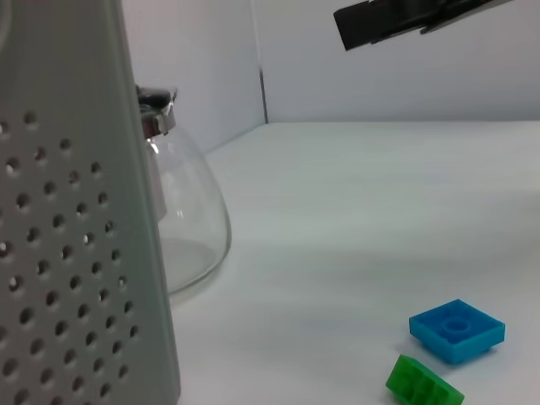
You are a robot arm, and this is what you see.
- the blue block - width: 3 cm
